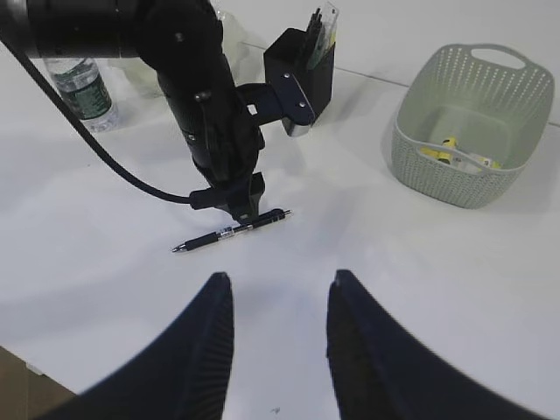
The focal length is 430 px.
Give a pixel on the black pen holder, and its distance along the optical axis in cm.
=> <302, 70>, 55.3 centimeters
Depth to pixel <94, 345>, please. I need it in cm. Leave out the unit.
=> 44.4
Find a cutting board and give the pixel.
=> cutting board not visible
At which pixel can you see the basket, and how far away, in cm?
=> <410, 152>, 48.9 centimeters
